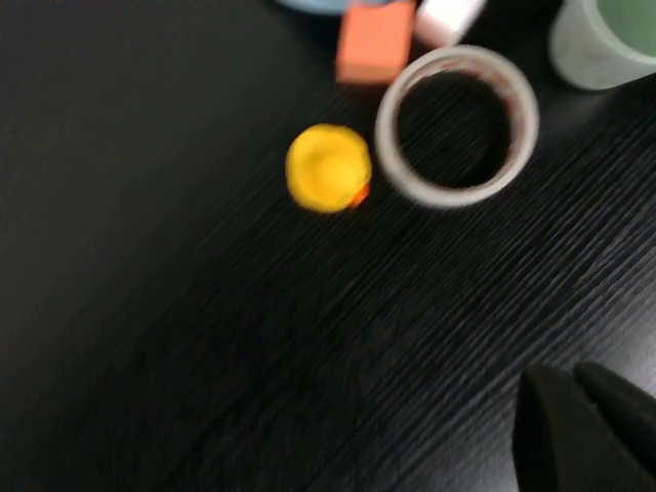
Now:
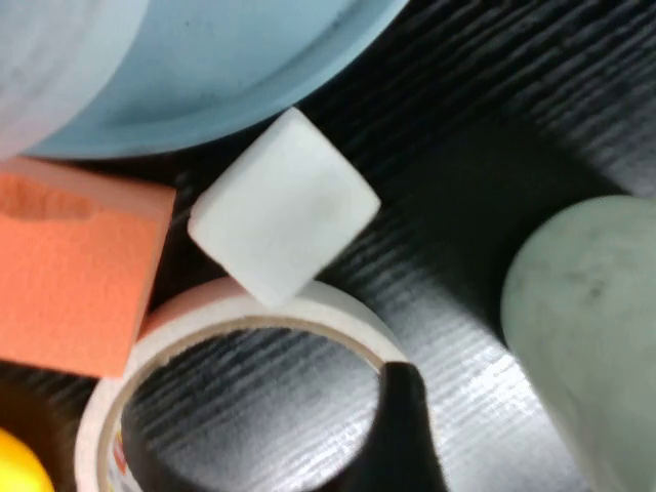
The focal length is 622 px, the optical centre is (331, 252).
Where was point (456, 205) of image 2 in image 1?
[516, 29]
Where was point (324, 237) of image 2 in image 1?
[461, 24]
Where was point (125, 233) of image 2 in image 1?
[385, 37]
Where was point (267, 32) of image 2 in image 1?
out of view
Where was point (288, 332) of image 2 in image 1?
[451, 102]
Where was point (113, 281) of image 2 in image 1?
[383, 56]
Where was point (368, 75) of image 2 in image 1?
out of view
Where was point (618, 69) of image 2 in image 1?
out of view
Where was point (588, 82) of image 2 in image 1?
out of view
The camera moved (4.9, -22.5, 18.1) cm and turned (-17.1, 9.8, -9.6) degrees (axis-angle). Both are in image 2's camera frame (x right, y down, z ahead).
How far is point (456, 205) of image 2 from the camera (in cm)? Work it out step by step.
Match in image 1: (516, 29)
Lens distortion: small
Corrected for the turn = (516, 29) rotated by (17.1, -9.8, 9.6) degrees = (479, -164)
Parallax in y = -164 − 205 = -369 px
Pixels from centre = -164 − 252 = -416 px
Depth = (focal length × move down − pixels from centre × move ahead) ÷ parallax = (622 × (-22.5) − (-416) × 18.1) ÷ (-369) = (-13995 − (-7529.6)) ÷ (-369) = -6465.4 ÷ (-369) = 17.5 cm
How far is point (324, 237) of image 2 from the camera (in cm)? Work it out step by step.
Match in image 1: (461, 24)
Lens distortion: small
Corrected for the turn = (461, 24) rotated by (17.1, -9.8, 9.6) degrees = (423, -187)
Parallax in y = -187 − 237 = -424 px
Pixels from centre = -187 − 252 = -439 px
Depth = (focal length × move down − pixels from centre × move ahead) ÷ parallax = (622 × (-22.5) − (-439) × 18.1) ÷ (-424) = (-13995 − (-7945.9)) ÷ (-424) = -6049.1 ÷ (-424) = 14.3 cm
